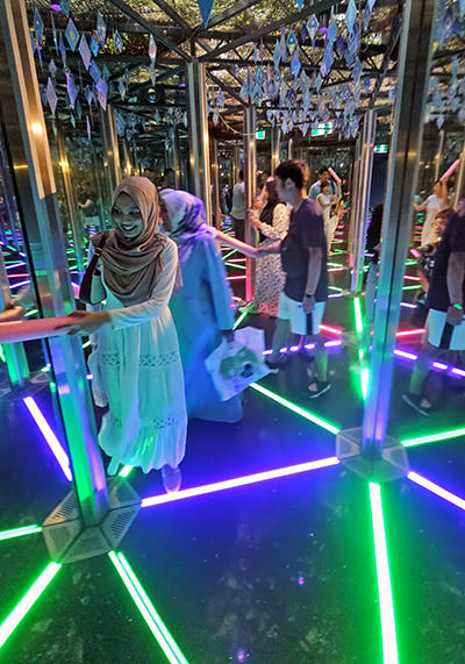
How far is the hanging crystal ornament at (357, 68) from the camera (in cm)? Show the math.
Endpoints: (358, 56), (354, 81)
Real size ~ 23.7 cm
Size in pixels = sqrt((358 - 354)**2 + (81 - 56)**2) = 25 px
Focal length ~ 410 px
Depth = focal length * real size / size in pixels = 410 * 23.7 / 25 = 388.7 cm
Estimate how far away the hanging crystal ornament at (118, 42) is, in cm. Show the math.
Endpoints: (116, 29), (121, 53)
Real size ~ 16.9 cm
Size in pixels = sqrt((121 - 116)**2 + (53 - 29)**2) = 25 px
Depth = focal length * real size / size in pixels = 410 * 16.9 / 25 = 277.2 cm
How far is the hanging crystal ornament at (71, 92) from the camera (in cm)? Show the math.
Endpoints: (66, 73), (74, 106)
Real size ~ 33.8 cm
Size in pixels = sqrt((74 - 66)**2 + (106 - 73)**2) = 34 px
Depth = focal length * real size / size in pixels = 410 * 33.8 / 34 = 407.6 cm
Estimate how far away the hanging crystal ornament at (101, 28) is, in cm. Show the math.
Endpoints: (101, 13), (101, 47)
Real size ~ 23.0 cm
Size in pixels = 47 - 13 = 34 px
Depth = focal length * real size / size in pixels = 410 * 23.0 / 34 = 277.4 cm
